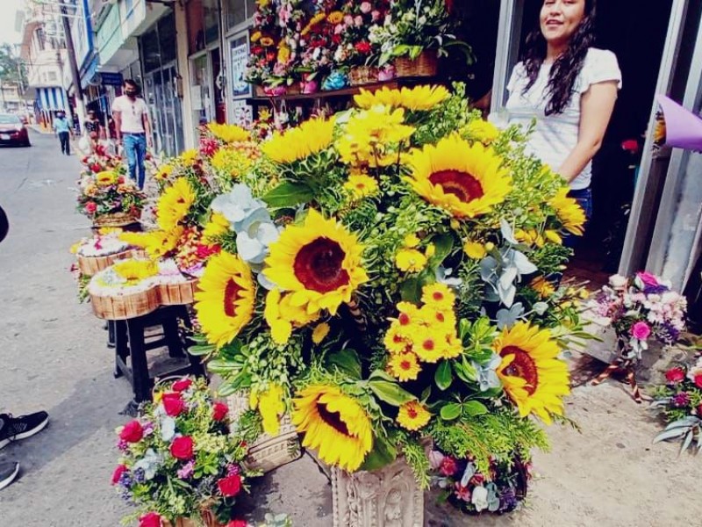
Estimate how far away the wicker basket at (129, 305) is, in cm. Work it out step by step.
Opposite edges: (91, 308), (160, 300)
Real size ≈ 36.2 cm
Apparent size = √((160 - 91)² + (308 - 300)²) = 69 px
Focal length ≈ 490 px
Depth = focal length × real size / apparent size = 490 × 36.2 / 69 = 257.1 cm
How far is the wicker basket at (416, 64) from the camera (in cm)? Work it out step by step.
Opposite edges: (393, 66), (438, 62)
Real size ≈ 31.2 cm
Apparent size = √((438 - 393)² + (66 - 62)²) = 45 px
Depth = focal length × real size / apparent size = 490 × 31.2 / 45 = 339.7 cm
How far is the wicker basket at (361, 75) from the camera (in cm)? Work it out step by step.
Opposite edges: (349, 77), (377, 73)
Real size ≈ 23.0 cm
Apparent size = √((377 - 349)² + (77 - 73)²) = 28 px
Depth = focal length × real size / apparent size = 490 × 23.0 / 28 = 402.5 cm
